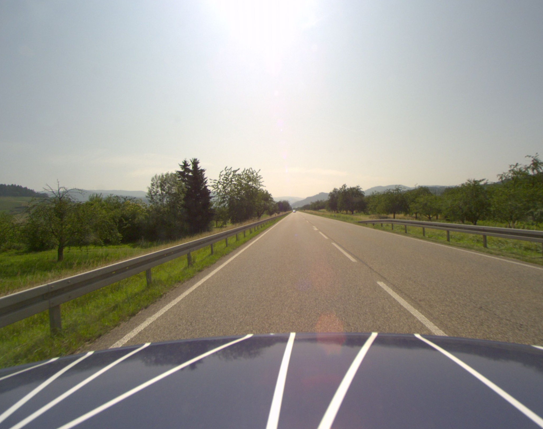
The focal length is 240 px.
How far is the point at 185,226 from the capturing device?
42444 millimetres

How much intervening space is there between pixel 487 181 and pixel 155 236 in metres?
45.3

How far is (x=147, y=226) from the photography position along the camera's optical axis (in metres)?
39.3

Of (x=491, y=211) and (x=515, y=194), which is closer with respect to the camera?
(x=515, y=194)

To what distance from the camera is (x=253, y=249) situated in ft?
36.0

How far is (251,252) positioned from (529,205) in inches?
1032

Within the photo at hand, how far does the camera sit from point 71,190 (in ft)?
84.5

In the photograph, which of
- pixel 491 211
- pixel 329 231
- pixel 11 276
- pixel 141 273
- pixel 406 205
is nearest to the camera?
pixel 141 273

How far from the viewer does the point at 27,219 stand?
23.8 metres

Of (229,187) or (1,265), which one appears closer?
(1,265)

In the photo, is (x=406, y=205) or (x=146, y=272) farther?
(x=406, y=205)

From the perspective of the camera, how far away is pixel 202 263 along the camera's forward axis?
8150mm

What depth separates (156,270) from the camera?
562 centimetres

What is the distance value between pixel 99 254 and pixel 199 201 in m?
20.5

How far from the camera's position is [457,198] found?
29.9m

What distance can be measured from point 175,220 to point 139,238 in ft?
18.7

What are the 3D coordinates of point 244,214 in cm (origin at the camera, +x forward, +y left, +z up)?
(3355, 364, -2)

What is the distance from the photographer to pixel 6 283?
60.2ft

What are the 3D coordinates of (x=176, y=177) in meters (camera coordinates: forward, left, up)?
(42.28, 15.71, 6.33)

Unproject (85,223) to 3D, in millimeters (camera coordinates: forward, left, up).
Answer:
(25134, 17821, -850)

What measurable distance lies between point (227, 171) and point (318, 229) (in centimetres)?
2173

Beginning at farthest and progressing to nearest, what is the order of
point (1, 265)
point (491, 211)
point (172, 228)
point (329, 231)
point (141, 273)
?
point (172, 228)
point (491, 211)
point (1, 265)
point (329, 231)
point (141, 273)

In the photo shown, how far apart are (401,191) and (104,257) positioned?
5469 centimetres
